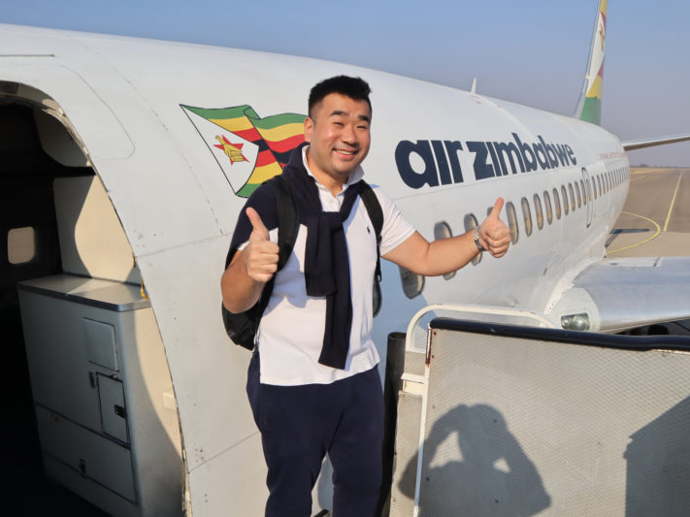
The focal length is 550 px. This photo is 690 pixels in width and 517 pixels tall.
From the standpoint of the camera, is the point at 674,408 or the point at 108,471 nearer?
the point at 674,408

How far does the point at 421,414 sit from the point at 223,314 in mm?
1154

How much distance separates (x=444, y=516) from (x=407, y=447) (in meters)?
0.38

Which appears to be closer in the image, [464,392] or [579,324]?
[464,392]

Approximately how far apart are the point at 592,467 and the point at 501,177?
4.48 meters

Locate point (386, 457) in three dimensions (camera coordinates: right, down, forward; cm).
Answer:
(23, 111, 308)

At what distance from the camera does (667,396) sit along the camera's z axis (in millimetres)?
2236

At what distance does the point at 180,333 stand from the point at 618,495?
1996 mm

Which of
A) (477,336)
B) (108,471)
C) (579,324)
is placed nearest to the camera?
(477,336)

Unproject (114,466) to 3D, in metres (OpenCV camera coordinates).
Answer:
(-1.45, 1.30, 3.46)

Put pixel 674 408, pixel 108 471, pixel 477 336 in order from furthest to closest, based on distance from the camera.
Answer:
1. pixel 108 471
2. pixel 477 336
3. pixel 674 408

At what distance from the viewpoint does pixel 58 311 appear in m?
3.67

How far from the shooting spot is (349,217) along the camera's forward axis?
252cm

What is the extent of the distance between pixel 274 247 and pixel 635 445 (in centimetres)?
172

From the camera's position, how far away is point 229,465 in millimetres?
2560

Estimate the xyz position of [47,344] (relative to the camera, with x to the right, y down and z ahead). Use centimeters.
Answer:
(-209, 61, 388)

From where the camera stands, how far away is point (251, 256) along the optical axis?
191 cm

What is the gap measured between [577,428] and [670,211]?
143 ft

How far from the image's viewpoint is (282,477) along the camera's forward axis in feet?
7.67

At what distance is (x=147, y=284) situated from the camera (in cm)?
228

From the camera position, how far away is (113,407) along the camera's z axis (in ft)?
11.0

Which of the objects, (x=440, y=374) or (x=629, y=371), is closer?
(x=629, y=371)

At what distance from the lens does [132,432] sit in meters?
3.22
